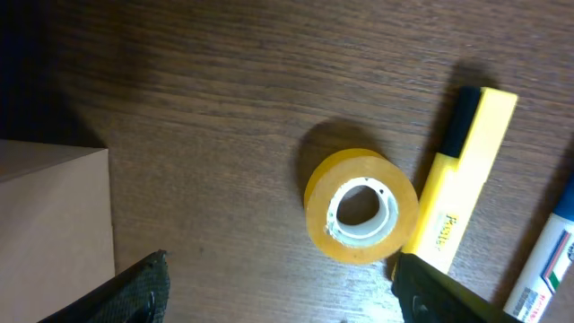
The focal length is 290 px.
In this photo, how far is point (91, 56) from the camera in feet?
0.47

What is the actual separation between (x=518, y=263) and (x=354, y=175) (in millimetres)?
120

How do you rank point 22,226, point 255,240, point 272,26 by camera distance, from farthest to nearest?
point 255,240, point 272,26, point 22,226

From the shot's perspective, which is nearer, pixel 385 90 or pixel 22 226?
pixel 22 226

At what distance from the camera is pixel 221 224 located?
164 millimetres

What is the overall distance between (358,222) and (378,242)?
0.02 m

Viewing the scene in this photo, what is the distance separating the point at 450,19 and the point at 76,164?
0.18m

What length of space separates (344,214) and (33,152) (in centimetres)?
15.7

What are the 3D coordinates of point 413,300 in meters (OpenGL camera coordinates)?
(0.037, -0.040, -0.083)

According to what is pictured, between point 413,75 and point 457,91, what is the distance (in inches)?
0.95

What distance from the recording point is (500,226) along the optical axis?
0.16 m

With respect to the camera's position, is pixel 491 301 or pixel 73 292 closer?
pixel 73 292

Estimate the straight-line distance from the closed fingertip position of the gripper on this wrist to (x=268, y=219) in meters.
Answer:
0.07

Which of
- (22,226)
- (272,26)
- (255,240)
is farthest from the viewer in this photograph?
(255,240)

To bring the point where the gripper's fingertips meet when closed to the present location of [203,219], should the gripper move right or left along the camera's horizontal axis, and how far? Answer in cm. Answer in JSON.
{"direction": "left", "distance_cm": 4.5}

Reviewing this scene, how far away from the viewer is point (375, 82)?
5.62 inches

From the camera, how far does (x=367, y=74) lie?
14.2 cm

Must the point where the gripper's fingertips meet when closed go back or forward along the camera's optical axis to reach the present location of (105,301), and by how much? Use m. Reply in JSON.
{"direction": "back", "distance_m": 0.033}

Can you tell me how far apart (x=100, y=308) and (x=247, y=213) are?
4.06 inches

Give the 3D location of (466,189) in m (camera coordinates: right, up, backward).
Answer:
(0.088, -0.014, -0.140)

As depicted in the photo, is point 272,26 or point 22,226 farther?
point 272,26

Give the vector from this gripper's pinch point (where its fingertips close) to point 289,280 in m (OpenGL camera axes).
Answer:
(0.003, -0.036, -0.078)

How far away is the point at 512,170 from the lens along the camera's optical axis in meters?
0.15

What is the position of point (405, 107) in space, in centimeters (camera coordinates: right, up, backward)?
(6.1, 2.7, -14.5)

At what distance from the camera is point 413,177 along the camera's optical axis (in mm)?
155

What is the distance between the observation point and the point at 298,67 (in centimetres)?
14.2

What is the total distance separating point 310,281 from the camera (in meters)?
0.17
